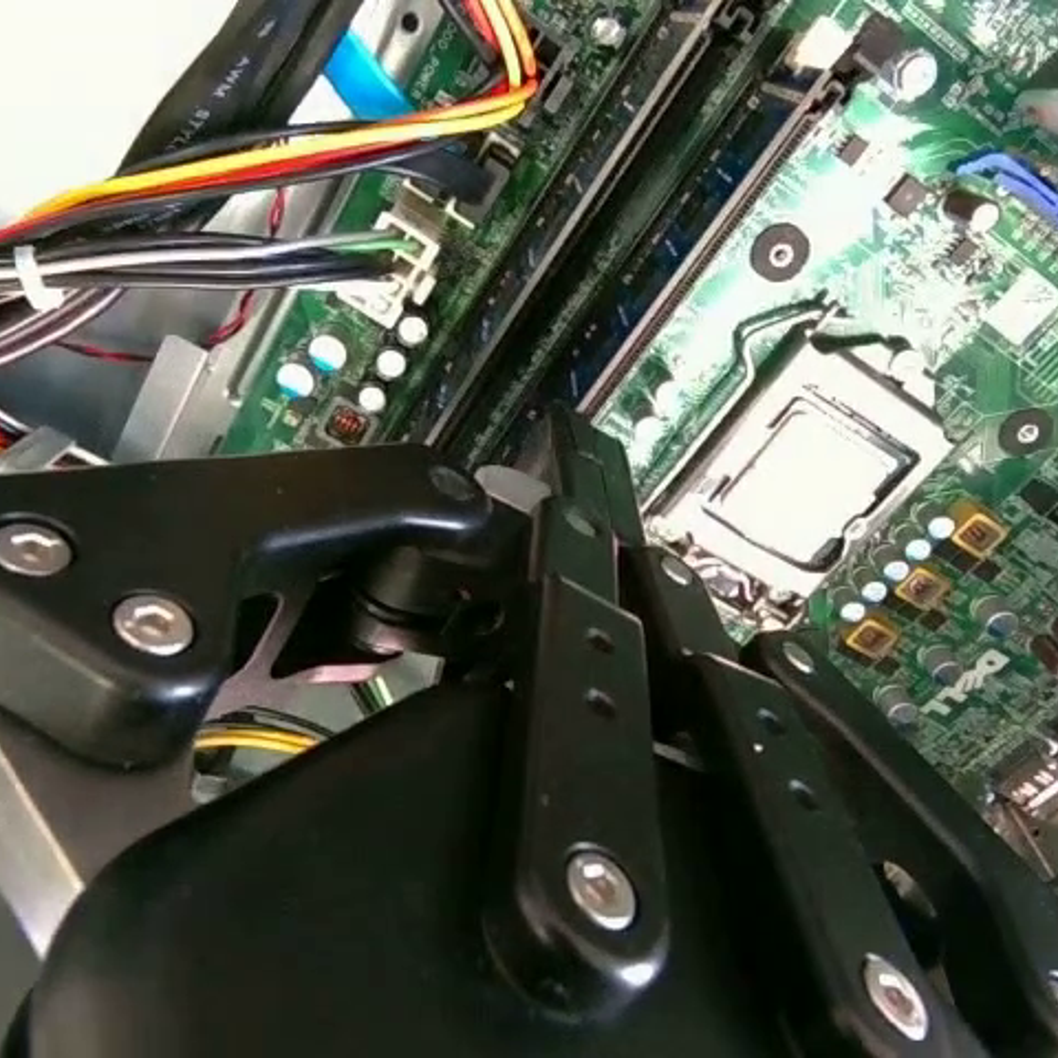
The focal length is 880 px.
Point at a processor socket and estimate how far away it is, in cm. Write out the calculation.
Position in the image: (821, 446)
Edges: (722, 560), (885, 378)
Size in pixels = √((885 - 722)² + (560 - 378)²) = 244 px
Actual size ≈ 5.5 cm
Depth = focal length × actual size / size in pixels = 880 × 5.5 / 244 = 19.8 cm
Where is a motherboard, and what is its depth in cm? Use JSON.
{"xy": [889, 342], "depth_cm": 18.6}
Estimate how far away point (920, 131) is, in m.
0.17
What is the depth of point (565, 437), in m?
0.15
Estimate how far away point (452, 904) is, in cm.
6.7
